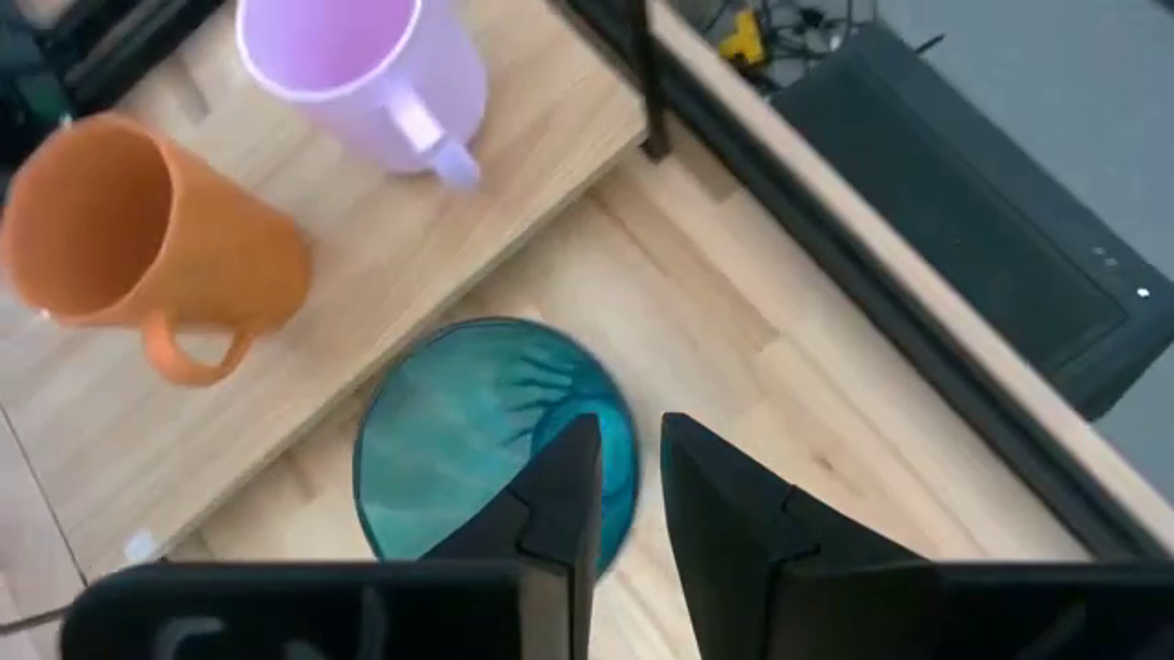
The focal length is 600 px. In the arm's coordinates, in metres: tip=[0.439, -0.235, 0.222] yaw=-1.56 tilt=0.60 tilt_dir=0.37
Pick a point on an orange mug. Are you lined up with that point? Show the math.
Orange mug: pixel (129, 266)
Going straight down, the gripper lands at: (699, 446)
Offset right in the image ≈ -0.266 m
Offset up in the image ≈ 0.085 m
Image right, in the arm's axes = (cos(yaw), sin(yaw)) = (cos(-1.56), sin(-1.56)) = (0.011, -1.000)
Image up, in the arm's axes = (-sin(yaw), cos(yaw)) = (1.000, 0.011)
Move = offset right * image right + offset up * image up = -0.266 * (0.011, -1.000) + 0.085 * (1.000, 0.011) = (0.082, 0.267) m
Goal = tip + move = (0.439, -0.235) + (0.082, 0.267) = (0.521, 0.032) m
Distance to move = sqrt(0.082^2 + 0.267^2) = 0.279 m
Lined up (within 0.02 m)? 0.279 >= 0.02, so no
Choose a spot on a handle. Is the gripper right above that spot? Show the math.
Handle: pixel (443, 149)
Going straight down, the gripper lands at: (699, 446)
Offset right in the image ≈ -0.094 m
Offset up in the image ≈ 0.120 m
Image right, in the arm's axes = (cos(yaw), sin(yaw)) = (cos(-1.56), sin(-1.56)) = (0.011, -1.000)
Image up, in the arm's axes = (-sin(yaw), cos(yaw)) = (1.000, 0.011)
Move = offset right * image right + offset up * image up = -0.094 * (0.011, -1.000) + 0.120 * (1.000, 0.011) = (0.119, 0.095) m
Goal = tip + move = (0.439, -0.235) + (0.119, 0.095) = (0.558, -0.140) m
Distance to move = sqrt(0.119^2 + 0.095^2) = 0.152 m
Lined up (within 0.02 m)? 0.152 >= 0.02, so no
